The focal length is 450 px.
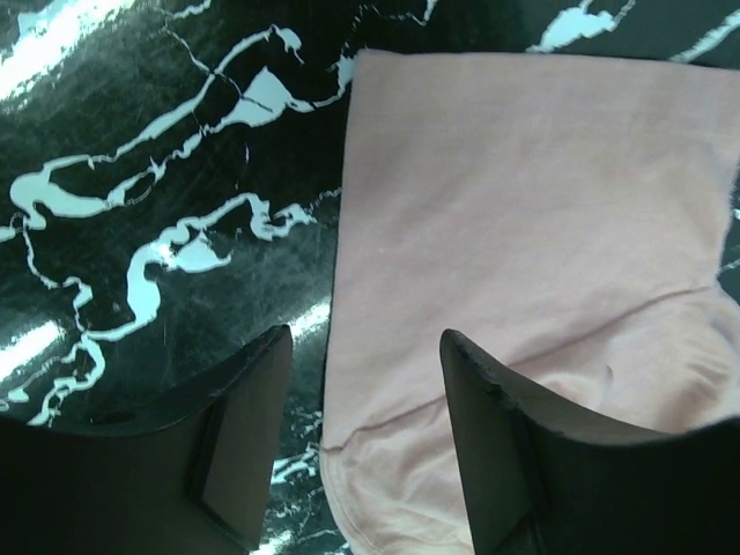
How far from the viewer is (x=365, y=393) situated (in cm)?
22.8

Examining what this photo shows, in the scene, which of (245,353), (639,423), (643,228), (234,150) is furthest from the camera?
(639,423)

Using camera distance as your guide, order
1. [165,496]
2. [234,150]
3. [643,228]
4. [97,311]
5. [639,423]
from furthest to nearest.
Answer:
[639,423] > [643,228] > [97,311] > [234,150] > [165,496]

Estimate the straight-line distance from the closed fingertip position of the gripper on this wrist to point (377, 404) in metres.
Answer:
0.097

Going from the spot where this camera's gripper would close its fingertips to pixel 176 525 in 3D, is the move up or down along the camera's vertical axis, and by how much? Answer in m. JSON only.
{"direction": "down", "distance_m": 0.018}

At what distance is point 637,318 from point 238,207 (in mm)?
213

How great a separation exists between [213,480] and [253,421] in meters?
0.025

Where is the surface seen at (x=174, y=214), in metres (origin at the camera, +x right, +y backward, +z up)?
(-0.069, -0.156, 0.023)

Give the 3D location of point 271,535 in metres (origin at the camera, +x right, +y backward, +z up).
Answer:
(-0.065, -0.287, -0.163)

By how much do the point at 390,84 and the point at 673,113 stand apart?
12.3cm

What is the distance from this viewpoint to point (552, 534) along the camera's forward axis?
0.216ft

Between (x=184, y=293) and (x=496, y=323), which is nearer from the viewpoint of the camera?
(x=184, y=293)

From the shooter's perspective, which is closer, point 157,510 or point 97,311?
point 157,510

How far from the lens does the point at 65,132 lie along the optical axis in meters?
0.134

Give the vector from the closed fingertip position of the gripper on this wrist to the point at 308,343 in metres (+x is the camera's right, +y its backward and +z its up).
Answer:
(-0.027, -0.055, -0.009)

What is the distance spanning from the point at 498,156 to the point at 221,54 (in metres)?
0.105

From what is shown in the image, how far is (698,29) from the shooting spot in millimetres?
166

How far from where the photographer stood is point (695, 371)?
0.930 feet

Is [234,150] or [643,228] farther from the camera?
[643,228]

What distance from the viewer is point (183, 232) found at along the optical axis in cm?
16.1

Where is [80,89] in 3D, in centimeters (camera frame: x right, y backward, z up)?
(-8.5, -12.9, 5.6)

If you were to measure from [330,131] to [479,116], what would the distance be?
5.5 centimetres

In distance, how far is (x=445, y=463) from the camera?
0.920 ft

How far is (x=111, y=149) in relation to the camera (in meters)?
0.140

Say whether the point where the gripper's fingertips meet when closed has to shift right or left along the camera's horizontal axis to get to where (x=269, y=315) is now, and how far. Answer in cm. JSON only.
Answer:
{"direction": "left", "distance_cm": 4.1}

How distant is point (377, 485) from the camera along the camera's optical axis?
278 millimetres

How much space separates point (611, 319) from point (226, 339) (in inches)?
7.73
